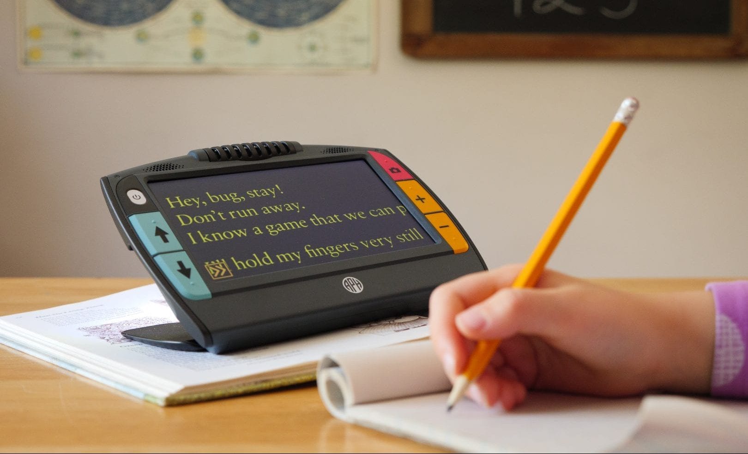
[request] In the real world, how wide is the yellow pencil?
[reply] 0.7 cm.
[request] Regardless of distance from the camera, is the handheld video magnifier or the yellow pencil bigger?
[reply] The handheld video magnifier.
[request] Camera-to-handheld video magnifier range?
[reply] 70.8 cm.
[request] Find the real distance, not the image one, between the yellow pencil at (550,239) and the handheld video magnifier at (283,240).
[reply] 21.2 cm.
